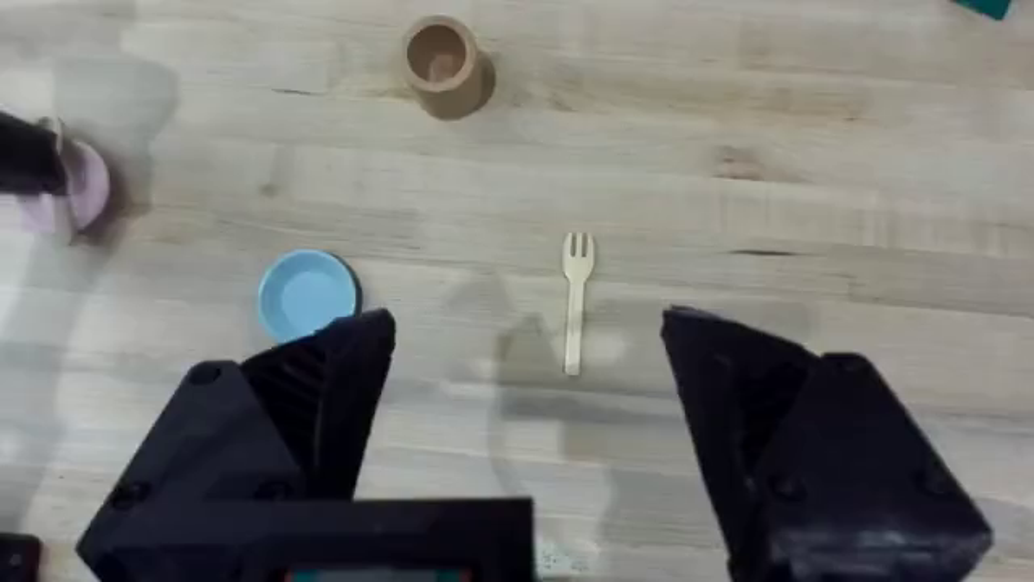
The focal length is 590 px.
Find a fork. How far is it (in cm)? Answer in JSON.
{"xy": [575, 299], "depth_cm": 47.1}
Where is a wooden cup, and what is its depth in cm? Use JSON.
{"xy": [443, 60], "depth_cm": 46.7}
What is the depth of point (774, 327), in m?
0.467
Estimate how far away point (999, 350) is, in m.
0.459
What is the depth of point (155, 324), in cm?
48.2
